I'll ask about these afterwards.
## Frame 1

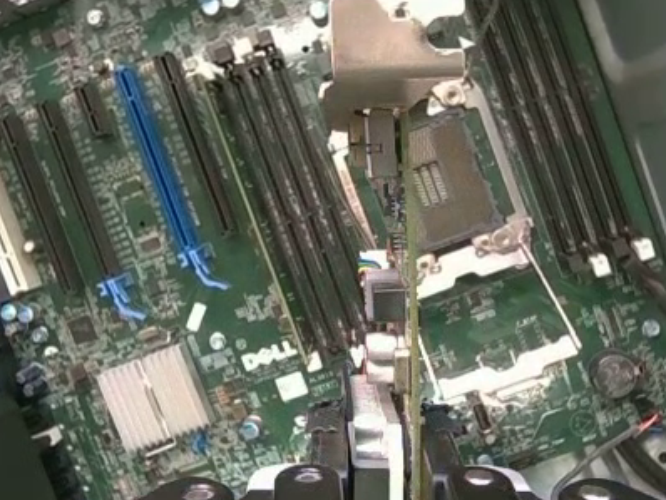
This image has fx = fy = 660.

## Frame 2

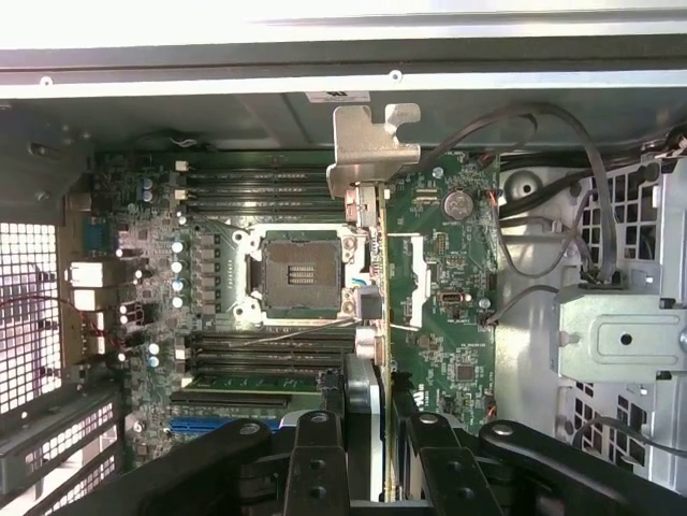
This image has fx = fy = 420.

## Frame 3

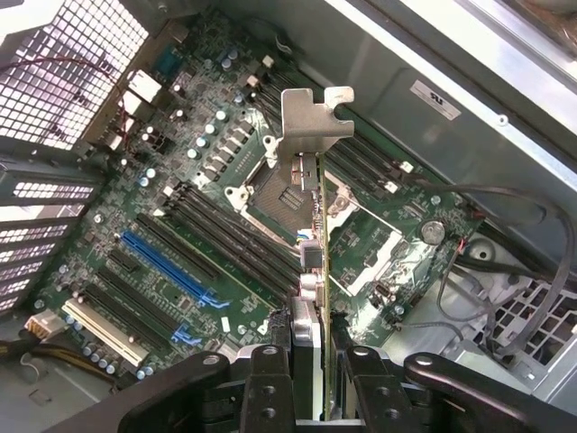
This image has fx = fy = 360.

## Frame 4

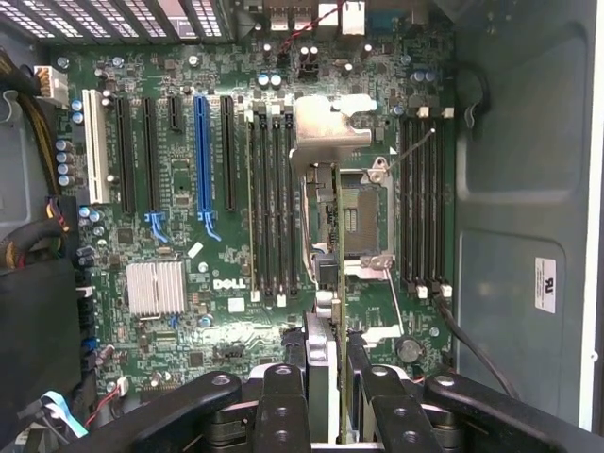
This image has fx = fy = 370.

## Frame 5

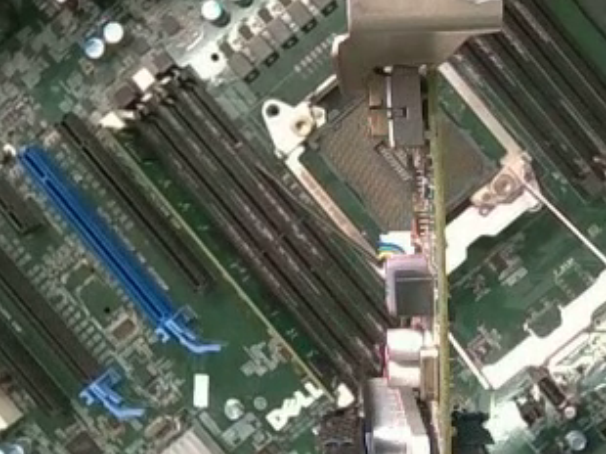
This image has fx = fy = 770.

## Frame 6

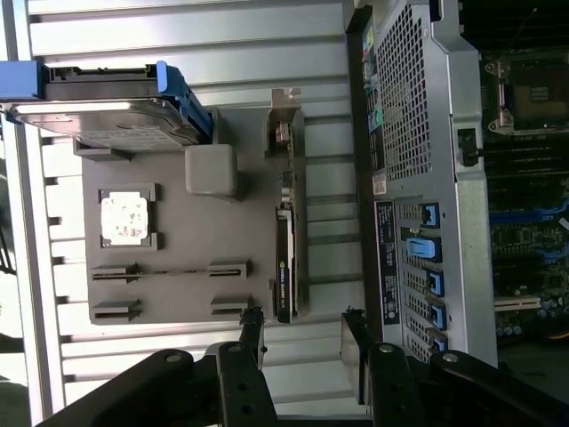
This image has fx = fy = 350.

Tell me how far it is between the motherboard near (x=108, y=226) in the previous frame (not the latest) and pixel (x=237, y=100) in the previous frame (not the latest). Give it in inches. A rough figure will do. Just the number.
3
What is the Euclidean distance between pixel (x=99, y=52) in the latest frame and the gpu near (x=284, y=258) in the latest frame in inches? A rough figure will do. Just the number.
11
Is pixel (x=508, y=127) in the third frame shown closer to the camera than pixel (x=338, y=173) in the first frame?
yes
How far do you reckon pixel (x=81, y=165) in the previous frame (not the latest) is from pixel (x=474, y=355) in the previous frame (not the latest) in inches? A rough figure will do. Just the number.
7
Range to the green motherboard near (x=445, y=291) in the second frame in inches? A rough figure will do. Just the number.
12
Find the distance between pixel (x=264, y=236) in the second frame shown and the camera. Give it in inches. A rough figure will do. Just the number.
12
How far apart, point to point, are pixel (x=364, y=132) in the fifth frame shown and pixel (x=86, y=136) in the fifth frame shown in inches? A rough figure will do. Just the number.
4
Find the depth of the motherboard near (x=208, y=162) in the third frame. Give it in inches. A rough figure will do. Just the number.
12
